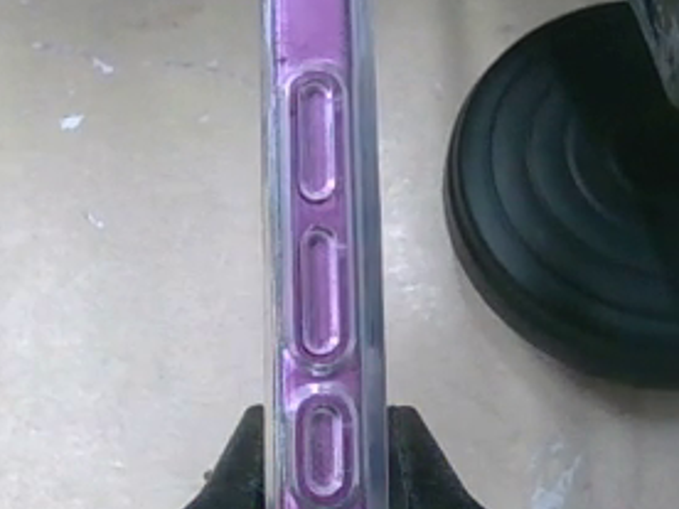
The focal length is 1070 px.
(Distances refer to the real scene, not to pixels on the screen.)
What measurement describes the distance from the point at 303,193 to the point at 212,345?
0.204 metres

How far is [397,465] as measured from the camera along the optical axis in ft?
0.369

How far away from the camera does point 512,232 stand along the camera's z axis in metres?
0.271

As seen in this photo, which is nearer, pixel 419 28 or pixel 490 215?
pixel 490 215

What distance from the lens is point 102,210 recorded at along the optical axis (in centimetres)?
32.0

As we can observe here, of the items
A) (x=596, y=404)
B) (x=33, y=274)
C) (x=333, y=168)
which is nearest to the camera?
(x=333, y=168)

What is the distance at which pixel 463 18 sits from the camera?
1.089 feet

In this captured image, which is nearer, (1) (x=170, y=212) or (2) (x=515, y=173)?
(2) (x=515, y=173)

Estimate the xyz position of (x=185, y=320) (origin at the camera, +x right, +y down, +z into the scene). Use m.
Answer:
(-0.043, 0.019, 0.301)

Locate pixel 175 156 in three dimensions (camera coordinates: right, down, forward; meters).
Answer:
(-0.049, -0.029, 0.325)

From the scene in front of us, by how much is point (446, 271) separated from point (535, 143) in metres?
0.043

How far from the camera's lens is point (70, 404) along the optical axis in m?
0.294

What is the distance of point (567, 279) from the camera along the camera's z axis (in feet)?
0.863

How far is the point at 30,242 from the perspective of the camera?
0.319 metres

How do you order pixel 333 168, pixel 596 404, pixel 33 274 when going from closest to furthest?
pixel 333 168
pixel 596 404
pixel 33 274

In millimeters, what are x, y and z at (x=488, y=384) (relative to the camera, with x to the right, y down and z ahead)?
(39, 34, 280)

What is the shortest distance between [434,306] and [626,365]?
56 mm

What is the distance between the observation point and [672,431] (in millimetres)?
268

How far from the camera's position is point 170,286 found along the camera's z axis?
306 millimetres

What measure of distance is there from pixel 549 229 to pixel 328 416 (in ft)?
0.607

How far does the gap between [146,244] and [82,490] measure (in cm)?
7.3

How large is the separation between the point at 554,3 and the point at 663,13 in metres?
0.118
